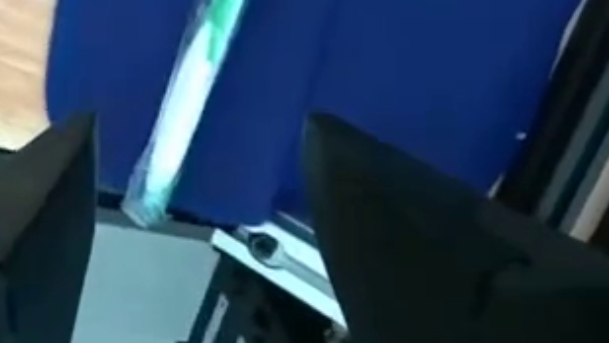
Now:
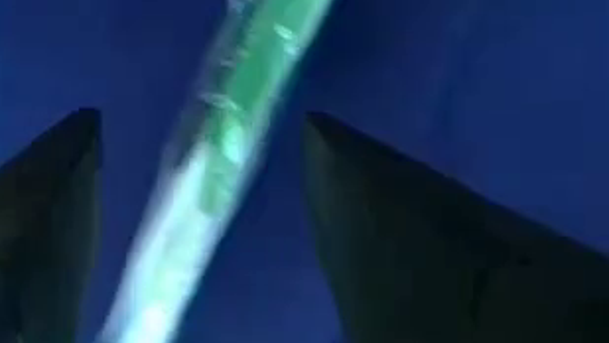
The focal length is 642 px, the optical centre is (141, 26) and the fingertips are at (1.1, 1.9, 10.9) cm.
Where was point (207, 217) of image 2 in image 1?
[210, 64]
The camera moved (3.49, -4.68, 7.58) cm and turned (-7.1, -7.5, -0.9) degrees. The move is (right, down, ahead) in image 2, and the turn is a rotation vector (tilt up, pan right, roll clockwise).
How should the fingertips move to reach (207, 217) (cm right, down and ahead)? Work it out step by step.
Same point in image 1: (210, 64)
Lens distortion: small
With the camera's turn undone = (210, 64) rotated by (7.1, 7.5, 0.9) degrees = (297, -14)
Disparity in y = -14 − 217 = -231 px
Pixels from centre = -14 − 26 = -40 px
Depth = (focal length × move down − pixels from centre × move ahead) ÷ disparity = (642 × (-4.68) − (-40) × 7.58) ÷ (-231) = (-3004.56 − (-303.2)) ÷ (-231) = -2701.36 ÷ (-231) = 11.7 cm
Right of the camera = (x − centre x) × depth ÷ focal length = (207 − 141) × 11.7 ÷ 642 = 1.2 cm
Down from the camera = (y − centre y) × depth ÷ focal length = (217 − 26) × 11.7 ÷ 642 = 3.5 cm
Offset = (right, down, depth) − fingertips = (1.2, 3.5, 11.7) − (1.1, 1.9, 10.9) = (0.1, 1.6, 0.8) cm
Between the fingers? no
